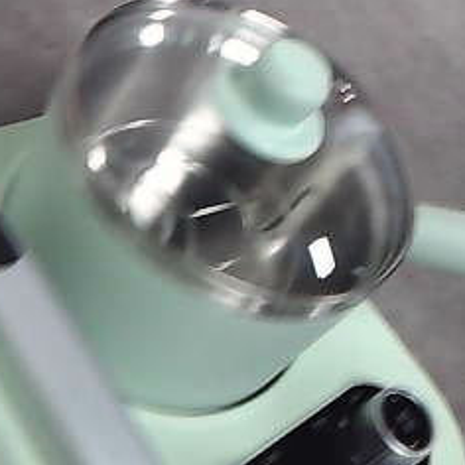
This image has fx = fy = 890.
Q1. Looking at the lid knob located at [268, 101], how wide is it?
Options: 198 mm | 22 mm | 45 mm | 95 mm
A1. 45 mm

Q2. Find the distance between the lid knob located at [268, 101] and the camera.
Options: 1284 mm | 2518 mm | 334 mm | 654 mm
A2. 334 mm

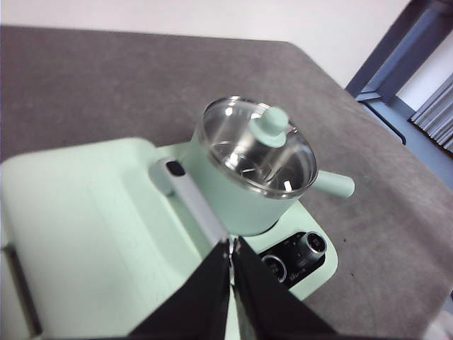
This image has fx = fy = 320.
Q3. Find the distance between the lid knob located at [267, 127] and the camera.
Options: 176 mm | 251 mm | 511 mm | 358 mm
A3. 358 mm

